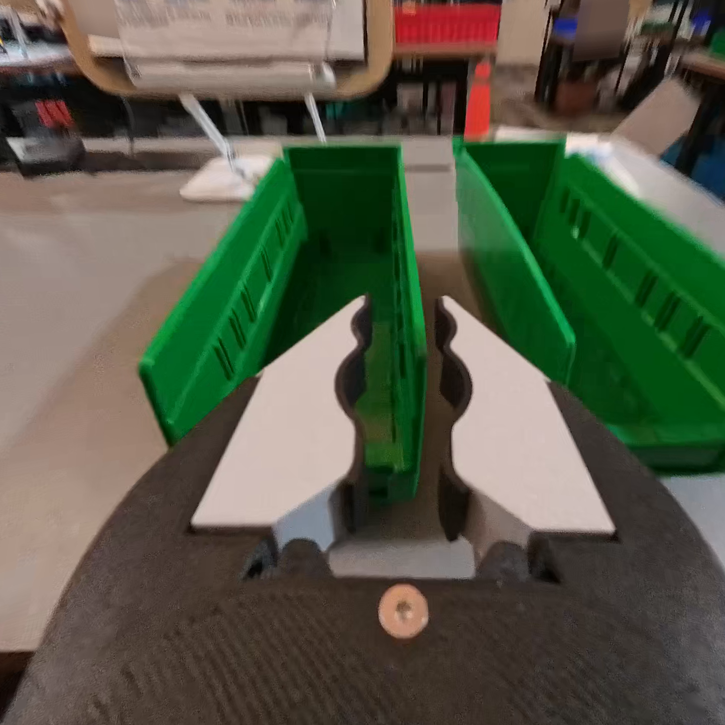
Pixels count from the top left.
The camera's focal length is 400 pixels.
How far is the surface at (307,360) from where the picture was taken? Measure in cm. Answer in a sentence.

The distance between the lens and the surface at (307,360) is 10.2 centimetres.

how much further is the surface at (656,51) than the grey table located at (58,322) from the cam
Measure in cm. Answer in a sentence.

The depth of the surface at (656,51) minus the depth of the grey table located at (58,322) comes out to 282.6 centimetres.

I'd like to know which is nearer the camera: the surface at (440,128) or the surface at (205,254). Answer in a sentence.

The nearer to the camera, of the surface at (440,128) and the surface at (205,254), is the surface at (205,254).

